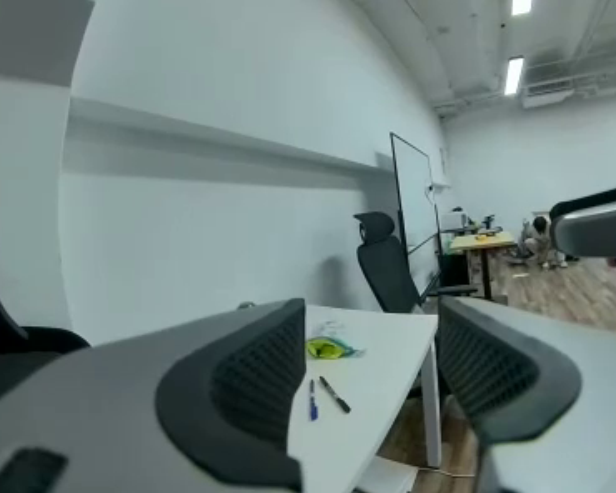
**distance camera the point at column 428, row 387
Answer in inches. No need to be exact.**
33 in

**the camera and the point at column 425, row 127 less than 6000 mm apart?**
yes

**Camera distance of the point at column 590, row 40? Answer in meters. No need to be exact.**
1.27 m

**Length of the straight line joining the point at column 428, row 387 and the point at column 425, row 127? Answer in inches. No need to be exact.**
136 in

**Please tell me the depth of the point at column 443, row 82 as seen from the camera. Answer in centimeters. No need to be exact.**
294 cm

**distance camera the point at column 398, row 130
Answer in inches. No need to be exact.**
83 in

